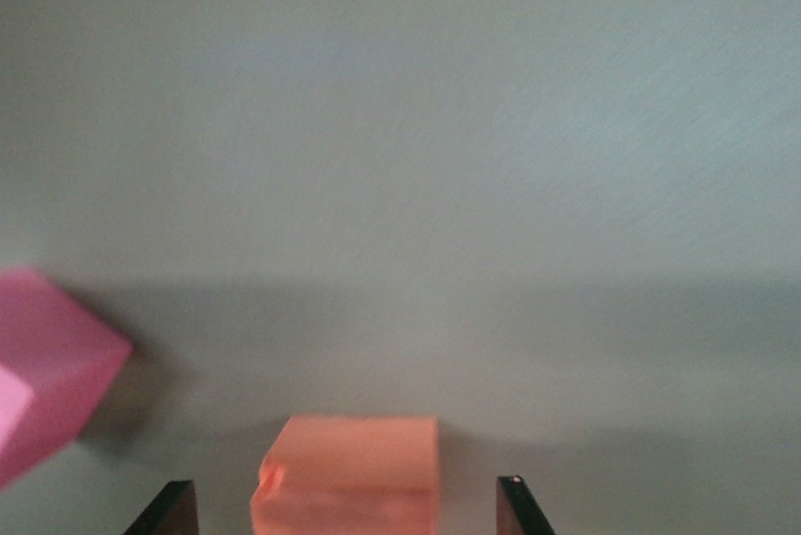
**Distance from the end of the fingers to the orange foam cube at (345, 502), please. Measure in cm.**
0.7

